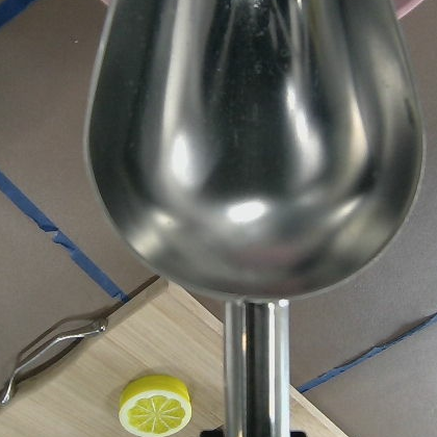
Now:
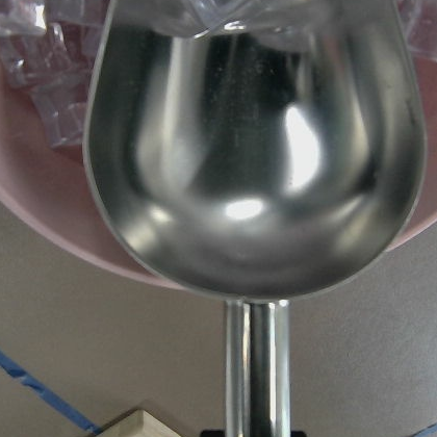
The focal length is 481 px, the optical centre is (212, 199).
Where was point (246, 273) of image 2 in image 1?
moved
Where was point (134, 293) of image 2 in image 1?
hidden
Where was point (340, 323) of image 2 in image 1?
hidden
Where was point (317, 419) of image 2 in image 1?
[336, 294]
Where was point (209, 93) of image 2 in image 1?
moved
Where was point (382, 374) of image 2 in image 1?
[396, 241]
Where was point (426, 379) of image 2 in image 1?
out of view
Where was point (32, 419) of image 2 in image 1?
[64, 284]
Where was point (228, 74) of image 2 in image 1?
moved
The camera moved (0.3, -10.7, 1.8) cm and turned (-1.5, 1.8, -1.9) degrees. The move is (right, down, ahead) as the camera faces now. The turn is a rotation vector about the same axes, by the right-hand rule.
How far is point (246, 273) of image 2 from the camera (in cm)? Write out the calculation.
Match in image 1: it moved, so can't triangulate
Depth ≈ 12.8 cm
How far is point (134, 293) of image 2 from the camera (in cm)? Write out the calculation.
Match in image 1: hidden, so can't triangulate
Depth ≈ 30.1 cm
